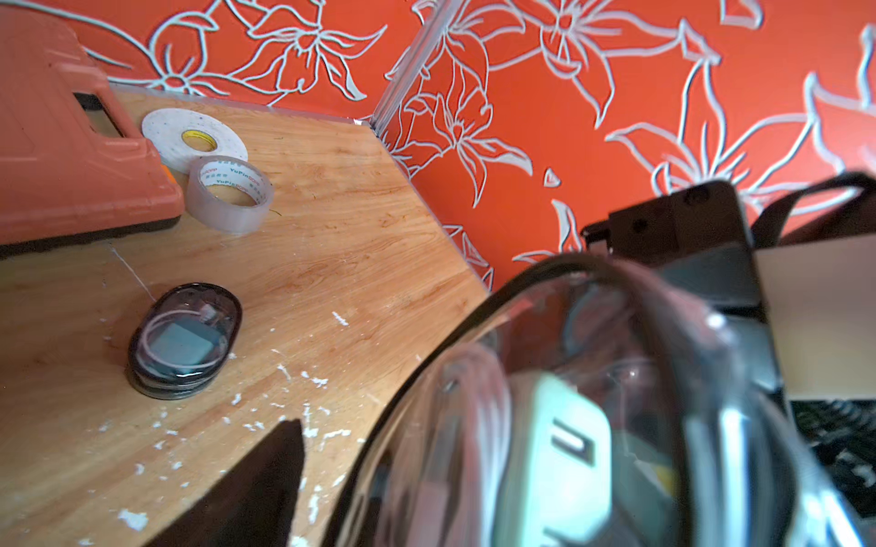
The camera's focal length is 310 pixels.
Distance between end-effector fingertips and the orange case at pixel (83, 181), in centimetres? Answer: About 41.5 cm
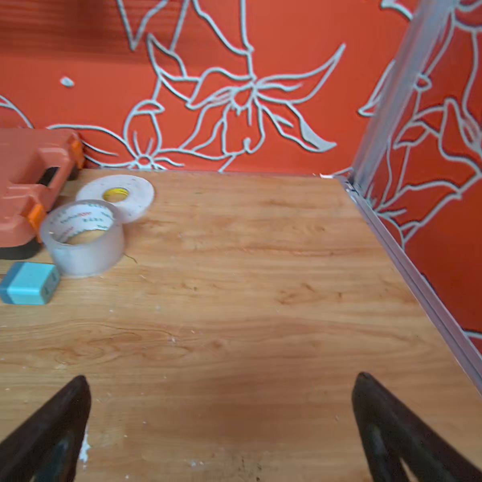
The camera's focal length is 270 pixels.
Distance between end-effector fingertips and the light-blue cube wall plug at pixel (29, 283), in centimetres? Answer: About 29.0 cm
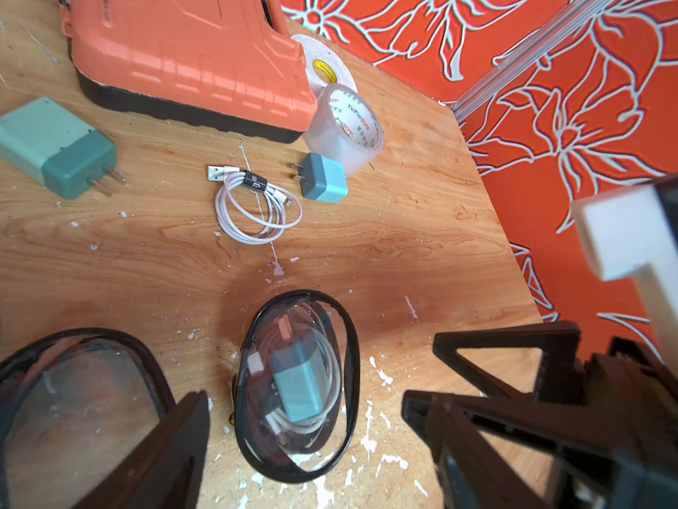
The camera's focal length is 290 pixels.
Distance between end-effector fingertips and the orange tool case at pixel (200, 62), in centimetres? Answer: About 23.1 cm
